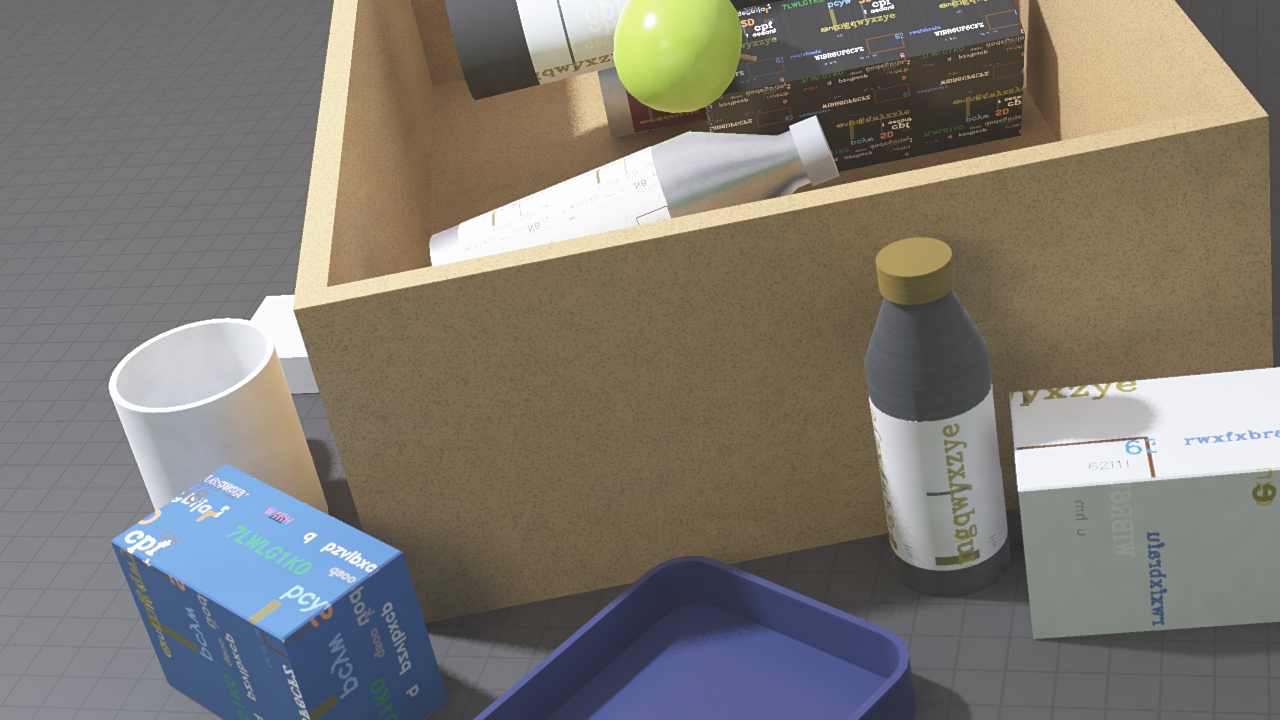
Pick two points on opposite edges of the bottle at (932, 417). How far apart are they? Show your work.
Physical size ≈ 4.9 cm
Endpoints: (873, 424), (994, 410)
Size in the image = √((994 − 873)² + (424 − 410)²) = 122 px
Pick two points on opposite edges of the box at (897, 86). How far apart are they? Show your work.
Physical size ≈ 17.1 cm
Endpoints: (728, 86), (1022, 86)
Size in the image = 1022 − 728 = 294 px
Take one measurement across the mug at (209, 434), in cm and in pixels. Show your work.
Physical size ≈ 7.6 cm
Endpoints: (136, 458), (294, 407)
Size in the image = √((294 − 136)² + (458 − 407)²) = 166 px
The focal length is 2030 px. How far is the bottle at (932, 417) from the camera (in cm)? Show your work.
Distance from the camera = focal length × physical size / size in the image = 2030 × 4.9 / 122 = 81.5 cm
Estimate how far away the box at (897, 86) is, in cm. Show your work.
Distance from the camera = focal length × physical size / size in the image = 2030 × 17.1 / 294 = 118.1 cm
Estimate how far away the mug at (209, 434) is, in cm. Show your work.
Distance from the camera = focal length × physical size / size in the image = 2030 × 7.6 / 166 = 92.9 cm
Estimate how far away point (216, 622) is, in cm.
82.5
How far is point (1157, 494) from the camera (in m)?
0.783
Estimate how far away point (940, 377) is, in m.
0.803
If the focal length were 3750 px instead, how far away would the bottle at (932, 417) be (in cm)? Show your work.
Distance from the camera = focal length × physical size / size in the image = 3750 × 4.9 / 122 = 150.6 cm
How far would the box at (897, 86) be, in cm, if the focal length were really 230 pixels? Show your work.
Distance from the camera = focal length × physical size / size in the image = 230 × 17.1 / 294 = 13.4 cm
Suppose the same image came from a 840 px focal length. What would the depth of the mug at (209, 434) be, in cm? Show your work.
Distance from the camera = focal length × physical size / size in the image = 840 × 7.6 / 166 = 38.5 cm
